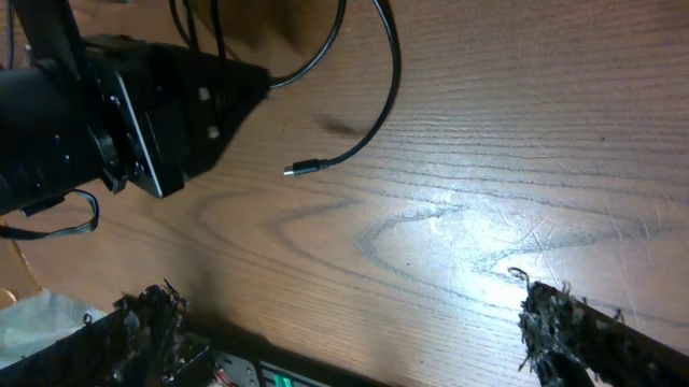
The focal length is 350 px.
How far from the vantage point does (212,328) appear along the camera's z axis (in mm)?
469

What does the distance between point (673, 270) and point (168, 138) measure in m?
0.286

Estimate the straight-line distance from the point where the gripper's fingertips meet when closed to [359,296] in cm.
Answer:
23.7

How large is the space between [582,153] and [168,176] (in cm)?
22.7

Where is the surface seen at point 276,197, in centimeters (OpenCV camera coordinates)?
(-6.0, 0.5, 32.6)

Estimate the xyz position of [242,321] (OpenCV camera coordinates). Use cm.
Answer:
(-12.1, 16.1, 42.9)

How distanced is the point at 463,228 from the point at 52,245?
72.3 centimetres

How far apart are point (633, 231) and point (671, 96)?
77 mm

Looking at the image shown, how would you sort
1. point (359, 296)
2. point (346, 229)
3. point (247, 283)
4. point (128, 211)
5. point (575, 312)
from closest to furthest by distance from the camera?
point (575, 312) → point (346, 229) → point (359, 296) → point (247, 283) → point (128, 211)

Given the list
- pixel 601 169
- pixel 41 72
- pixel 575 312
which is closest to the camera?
pixel 575 312

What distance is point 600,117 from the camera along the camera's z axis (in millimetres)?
191

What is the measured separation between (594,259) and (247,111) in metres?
0.238

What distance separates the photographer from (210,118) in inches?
7.54

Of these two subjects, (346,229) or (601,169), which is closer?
(601,169)

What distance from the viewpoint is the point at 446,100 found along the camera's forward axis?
0.738ft

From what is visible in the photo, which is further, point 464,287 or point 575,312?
point 464,287

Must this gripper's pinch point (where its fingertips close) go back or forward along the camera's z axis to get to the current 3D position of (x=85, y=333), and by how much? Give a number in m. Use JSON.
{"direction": "back", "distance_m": 0.027}

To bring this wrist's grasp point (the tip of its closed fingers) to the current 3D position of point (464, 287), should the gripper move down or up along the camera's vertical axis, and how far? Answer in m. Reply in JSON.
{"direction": "down", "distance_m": 0.039}

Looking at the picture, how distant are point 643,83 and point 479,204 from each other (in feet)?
0.354

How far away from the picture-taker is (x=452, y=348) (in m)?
0.296

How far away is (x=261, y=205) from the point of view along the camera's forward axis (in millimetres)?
339

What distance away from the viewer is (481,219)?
0.243 m

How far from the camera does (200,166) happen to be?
0.189m

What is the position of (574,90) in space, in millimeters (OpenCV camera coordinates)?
(129, -56, 192)

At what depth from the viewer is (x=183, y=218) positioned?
40.7 centimetres

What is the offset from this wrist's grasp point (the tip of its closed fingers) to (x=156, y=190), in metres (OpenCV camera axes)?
(-0.092, -0.035, 0.079)
